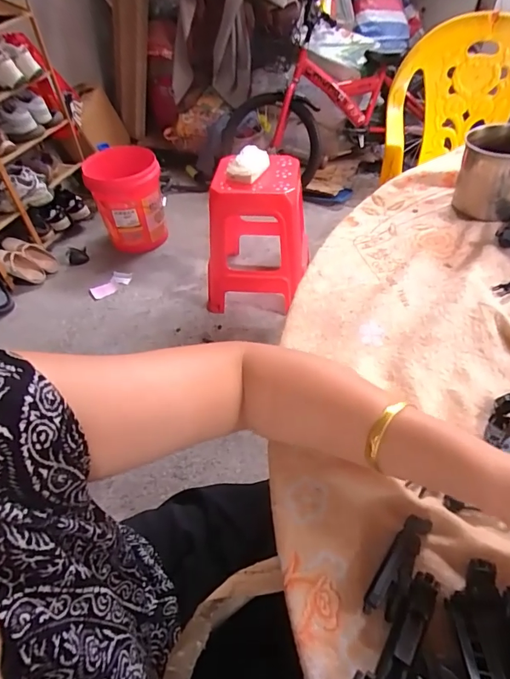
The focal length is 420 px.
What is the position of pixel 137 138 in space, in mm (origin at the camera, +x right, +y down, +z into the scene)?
(-578, -987, 2060)

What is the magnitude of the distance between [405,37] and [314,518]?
2.62 metres

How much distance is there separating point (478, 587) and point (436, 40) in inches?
60.82

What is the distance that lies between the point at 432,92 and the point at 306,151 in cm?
71.8

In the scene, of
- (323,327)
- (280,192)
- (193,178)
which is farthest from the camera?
(193,178)

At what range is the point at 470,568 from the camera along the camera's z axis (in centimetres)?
28.0

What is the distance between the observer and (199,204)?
2.08m

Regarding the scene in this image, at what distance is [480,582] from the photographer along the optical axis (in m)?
0.27

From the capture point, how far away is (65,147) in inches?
69.55

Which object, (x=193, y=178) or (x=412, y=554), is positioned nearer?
(x=412, y=554)

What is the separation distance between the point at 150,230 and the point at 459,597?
1.66 meters

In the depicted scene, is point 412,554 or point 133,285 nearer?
point 412,554

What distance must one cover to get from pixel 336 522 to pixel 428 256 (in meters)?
0.34

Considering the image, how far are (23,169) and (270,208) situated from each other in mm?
999

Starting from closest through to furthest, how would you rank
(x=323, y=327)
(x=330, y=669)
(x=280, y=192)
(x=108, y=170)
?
(x=330, y=669)
(x=323, y=327)
(x=280, y=192)
(x=108, y=170)

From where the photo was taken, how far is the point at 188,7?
5.619ft

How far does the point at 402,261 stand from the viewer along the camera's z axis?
19.99 inches

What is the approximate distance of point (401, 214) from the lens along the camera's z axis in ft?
1.88

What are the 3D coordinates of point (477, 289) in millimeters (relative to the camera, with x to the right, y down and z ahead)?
(240, -54, 450)

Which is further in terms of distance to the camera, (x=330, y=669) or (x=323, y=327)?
(x=323, y=327)

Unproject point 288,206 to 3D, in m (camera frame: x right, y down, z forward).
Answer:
(0.100, -0.398, 1.253)

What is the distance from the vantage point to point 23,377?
9.14 inches

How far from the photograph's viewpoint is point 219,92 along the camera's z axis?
2.05 metres
